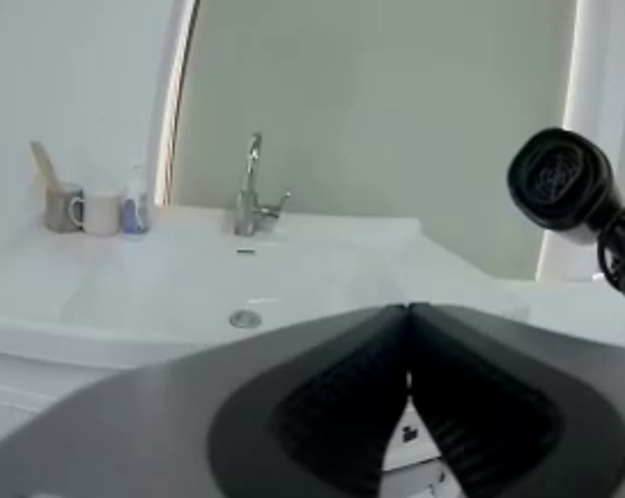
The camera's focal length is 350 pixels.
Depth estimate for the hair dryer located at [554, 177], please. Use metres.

0.185 metres

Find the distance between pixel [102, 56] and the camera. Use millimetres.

696 millimetres

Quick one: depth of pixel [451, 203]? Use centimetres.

118.1 centimetres

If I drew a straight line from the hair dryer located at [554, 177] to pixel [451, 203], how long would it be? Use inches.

41.7 inches

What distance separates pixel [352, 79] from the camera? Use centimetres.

95.8 centimetres

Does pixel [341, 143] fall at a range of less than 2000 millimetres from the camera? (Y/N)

Y

